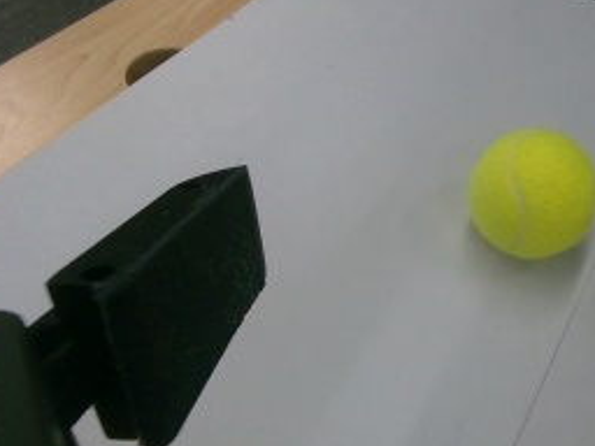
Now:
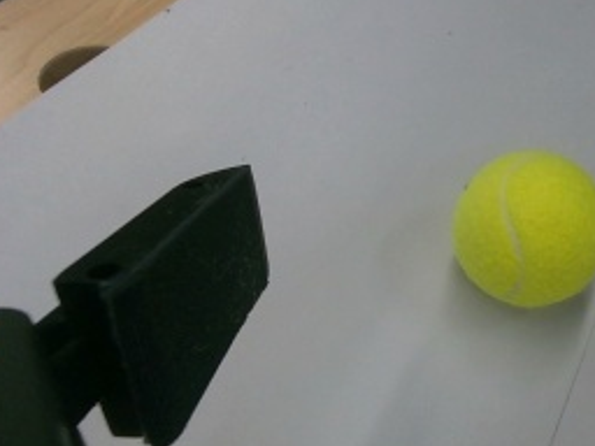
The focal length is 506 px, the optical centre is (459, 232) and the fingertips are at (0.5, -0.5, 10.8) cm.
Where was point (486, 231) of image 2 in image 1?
[495, 189]
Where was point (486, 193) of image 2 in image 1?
[495, 160]
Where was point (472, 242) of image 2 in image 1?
[484, 200]
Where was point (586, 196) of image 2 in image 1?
[578, 162]
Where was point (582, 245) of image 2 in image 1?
[573, 201]
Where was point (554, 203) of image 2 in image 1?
[551, 167]
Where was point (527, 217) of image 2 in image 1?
[528, 178]
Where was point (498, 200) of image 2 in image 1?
[505, 165]
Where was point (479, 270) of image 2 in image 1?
[489, 224]
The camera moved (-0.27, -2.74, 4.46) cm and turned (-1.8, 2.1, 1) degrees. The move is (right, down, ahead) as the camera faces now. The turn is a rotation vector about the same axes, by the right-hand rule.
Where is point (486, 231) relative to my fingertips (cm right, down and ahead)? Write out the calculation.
In image 1: (495, 189)
Lens distortion: small
Corrected for the turn = (495, 189) rotated by (1.8, -2.1, -1) degrees = (476, 173)
Disparity in y = 173 − 231 = -58 px
Pixels from centre = 173 − 232 = -59 px
Depth = (focal length × move down − pixels from centre × move ahead) / disparity = (506 × (-2.74) − (-59) × 4.46) / (-58) = (-1386.44 − (-263.14)) / (-58) = -1123.3 / (-58) = 19.4 cm
Right of the camera = (x − centre x) × depth / focal length = (486 − 459) × 19.4 / 506 = 1.0 cm
Down from the camera = (y − centre y) × depth / focal length = (231 − 232) × 19.4 / 506 = 0.0 cm
From the fingertips = (right, down, depth) − fingertips = (1.0, 0.0, 19.4) − (0.5, -0.5, 10.8) = (0.5, 0.5, 8.6) cm
Between the fingers? no
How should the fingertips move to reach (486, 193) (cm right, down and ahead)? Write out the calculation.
In image 1: (495, 160)
Lens distortion: small
Corrected for the turn = (495, 160) rotated by (1.8, -2.1, -1) degrees = (475, 143)
Disparity in y = 143 − 193 = -50 px
Pixels from centre = 143 − 232 = -89 px
Depth = (focal length × move down − pixels from centre × move ahead) / disparity = (506 × (-2.74) − (-89) × 4.46) / (-50) = (-1386.44 − (-396.94)) / (-50) = -989.5 / (-50) = 19.8 cm
Right of the camera = (x − centre x) × depth / focal length = (486 − 459) × 19.8 / 506 = 1.1 cm
Down from the camera = (y − centre y) × depth / focal length = (193 − 232) × 19.8 / 506 = -1.5 cm
From the fingertips = (right, down, depth) − fingertips = (1.1, -1.5, 19.8) − (0.5, -0.5, 10.8) = (0.6, -1.0, 9.0) cm
Between the fingers? no
